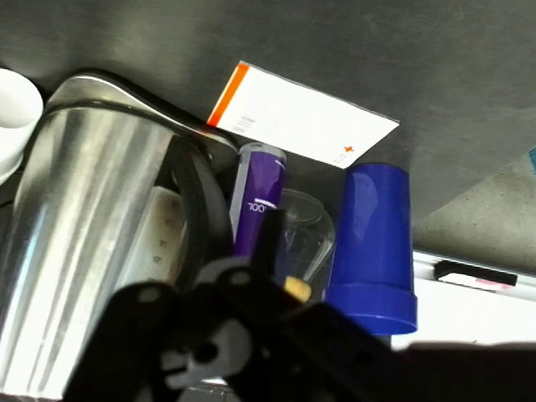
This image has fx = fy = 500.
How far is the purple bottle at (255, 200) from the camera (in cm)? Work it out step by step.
Physical size ≈ 4.2 cm
Endpoints: (232, 196), (278, 204)
Size in pixels = √((278 - 232)² + (204 - 196)²) = 47 px
Depth = focal length × physical size / size in pixels = 500 × 4.2 / 47 = 44.7 cm
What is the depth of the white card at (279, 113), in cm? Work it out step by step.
Physical size ≈ 14.3 cm
Endpoints: (222, 91), (370, 148)
Size in pixels = √((370 - 222)² + (148 - 91)²) = 159 px
Depth = focal length × physical size / size in pixels = 500 × 14.3 / 159 = 45.0 cm
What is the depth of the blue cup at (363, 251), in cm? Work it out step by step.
Physical size ≈ 7.1 cm
Endpoints: (333, 253), (411, 248)
Size in pixels = √((411 - 333)² + (253 - 248)²) = 78 px
Depth = focal length × physical size / size in pixels = 500 × 7.1 / 78 = 45.5 cm
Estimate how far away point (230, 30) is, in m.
0.34
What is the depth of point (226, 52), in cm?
36.2
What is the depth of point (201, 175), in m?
0.39
